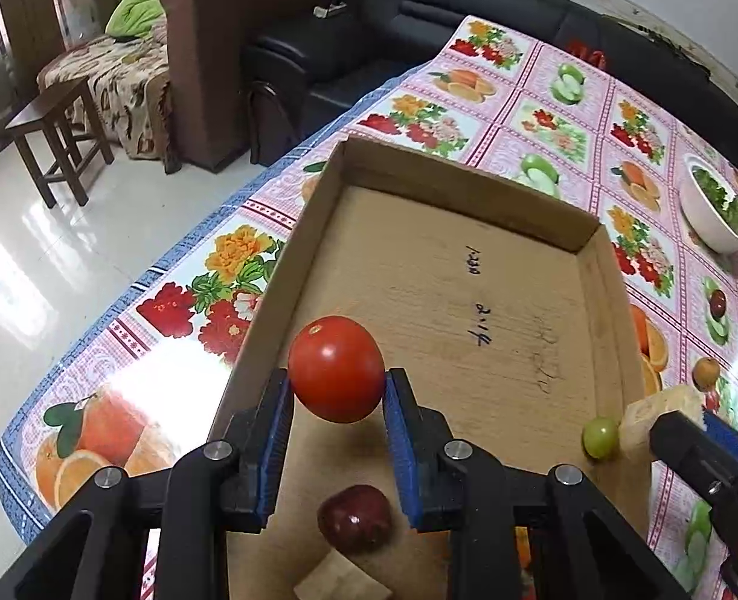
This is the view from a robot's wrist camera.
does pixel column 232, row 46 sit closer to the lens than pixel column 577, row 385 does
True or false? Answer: false
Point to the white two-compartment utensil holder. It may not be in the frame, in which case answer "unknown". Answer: unknown
